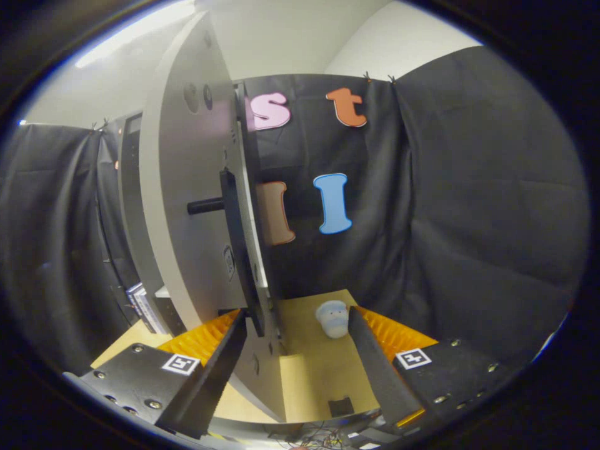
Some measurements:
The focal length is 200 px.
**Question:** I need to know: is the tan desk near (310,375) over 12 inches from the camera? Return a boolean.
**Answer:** true

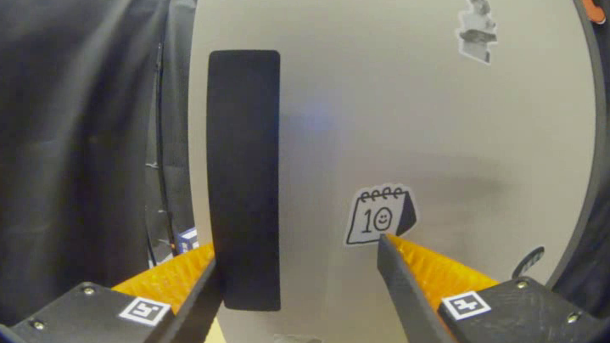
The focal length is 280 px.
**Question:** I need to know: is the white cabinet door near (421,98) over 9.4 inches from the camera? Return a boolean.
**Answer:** false

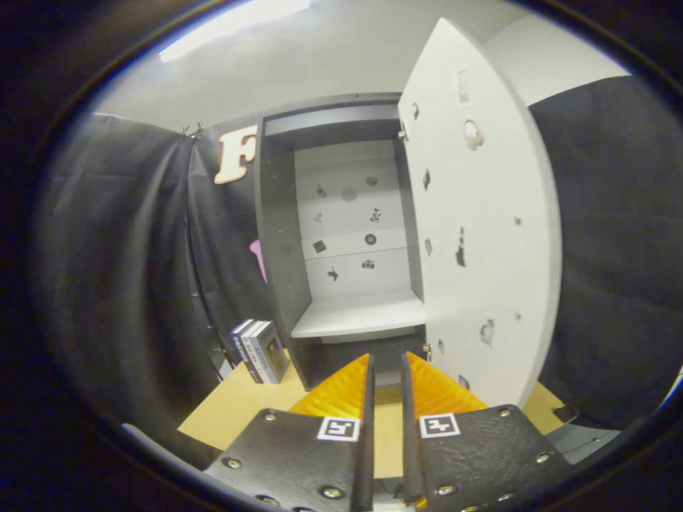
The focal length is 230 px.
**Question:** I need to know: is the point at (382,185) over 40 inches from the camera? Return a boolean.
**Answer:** false

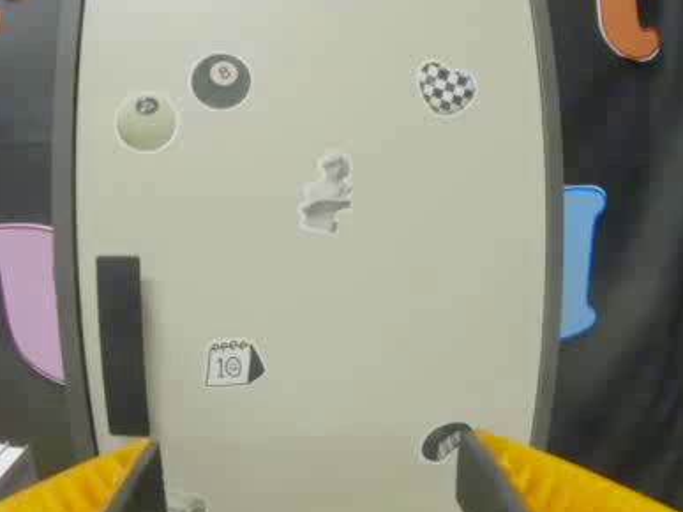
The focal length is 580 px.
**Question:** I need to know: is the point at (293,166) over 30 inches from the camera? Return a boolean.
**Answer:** false

